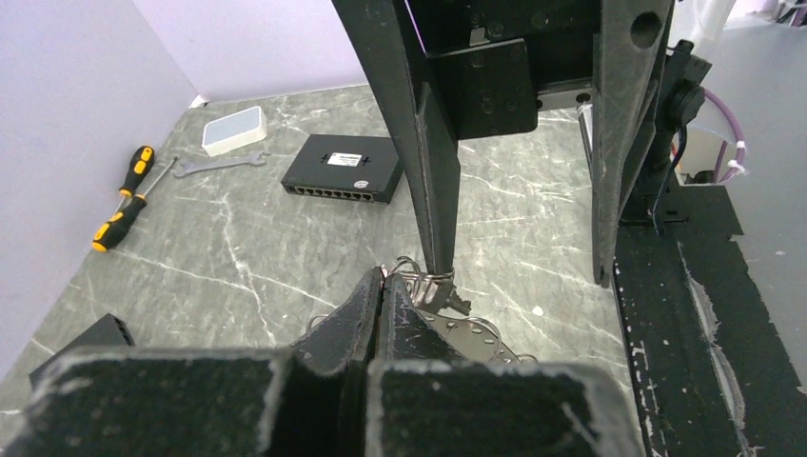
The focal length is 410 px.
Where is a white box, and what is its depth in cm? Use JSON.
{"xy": [230, 132], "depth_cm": 68.3}
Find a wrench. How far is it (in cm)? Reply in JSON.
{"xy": [186, 167], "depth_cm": 68.4}
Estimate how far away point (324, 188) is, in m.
0.550
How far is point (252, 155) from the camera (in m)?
0.659
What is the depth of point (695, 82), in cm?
36.8
